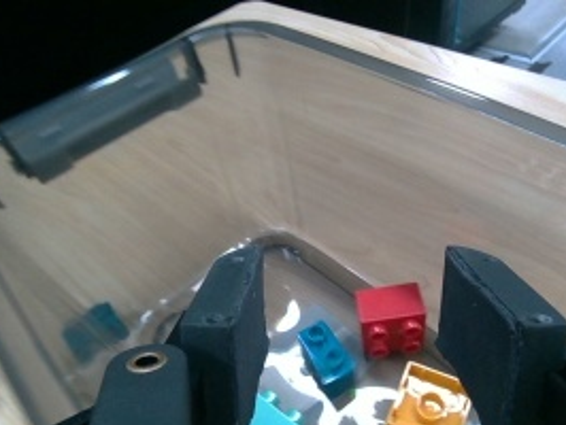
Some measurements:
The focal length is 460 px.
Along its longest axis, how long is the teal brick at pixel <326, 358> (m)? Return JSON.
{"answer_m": 0.035}
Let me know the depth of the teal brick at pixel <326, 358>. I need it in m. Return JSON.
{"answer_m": 0.219}
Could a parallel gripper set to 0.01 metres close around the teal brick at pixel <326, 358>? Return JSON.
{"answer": false}
